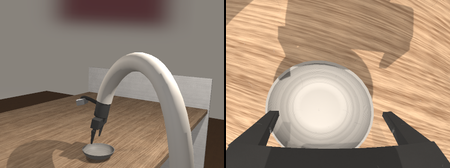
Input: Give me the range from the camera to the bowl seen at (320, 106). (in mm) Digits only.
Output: 206
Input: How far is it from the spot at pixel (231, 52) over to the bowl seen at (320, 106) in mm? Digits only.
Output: 149
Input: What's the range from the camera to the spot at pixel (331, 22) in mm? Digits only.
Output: 190
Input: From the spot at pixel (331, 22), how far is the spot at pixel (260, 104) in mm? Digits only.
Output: 146
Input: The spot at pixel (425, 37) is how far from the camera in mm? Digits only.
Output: 197
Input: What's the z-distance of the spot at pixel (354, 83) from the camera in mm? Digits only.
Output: 185
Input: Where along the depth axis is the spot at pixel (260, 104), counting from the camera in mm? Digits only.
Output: 206
